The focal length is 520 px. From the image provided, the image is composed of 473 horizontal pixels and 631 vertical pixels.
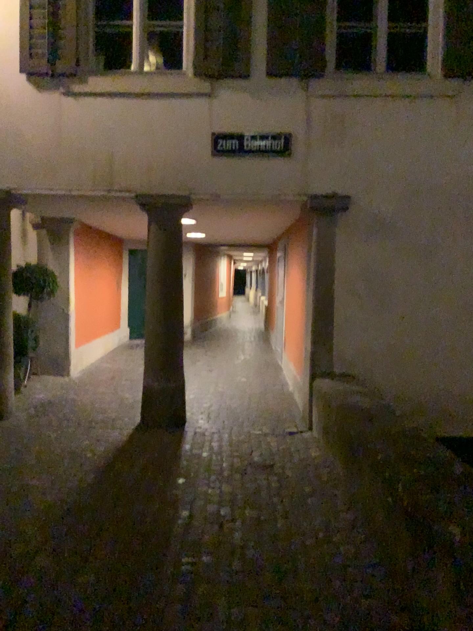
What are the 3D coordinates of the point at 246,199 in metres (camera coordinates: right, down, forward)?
(0.10, -1.04, 4.99)

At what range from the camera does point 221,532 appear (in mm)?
3131

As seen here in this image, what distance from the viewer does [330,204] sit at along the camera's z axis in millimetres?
4914

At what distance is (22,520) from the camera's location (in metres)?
3.15

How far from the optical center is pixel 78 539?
2.99 metres

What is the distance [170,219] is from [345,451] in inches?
106

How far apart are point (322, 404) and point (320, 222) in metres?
1.70

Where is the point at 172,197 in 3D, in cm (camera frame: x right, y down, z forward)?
(-60, -105, 493)

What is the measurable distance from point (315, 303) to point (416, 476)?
2.53 meters

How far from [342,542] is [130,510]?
4.41 feet

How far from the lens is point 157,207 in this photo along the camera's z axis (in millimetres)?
4938

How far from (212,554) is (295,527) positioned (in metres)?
0.62

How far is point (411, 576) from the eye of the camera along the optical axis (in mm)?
2443

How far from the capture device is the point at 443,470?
2555 millimetres

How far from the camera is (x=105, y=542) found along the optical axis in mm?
2961

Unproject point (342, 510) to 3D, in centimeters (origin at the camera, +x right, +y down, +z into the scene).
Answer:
(70, 133, 342)

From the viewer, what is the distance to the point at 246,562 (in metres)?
2.82
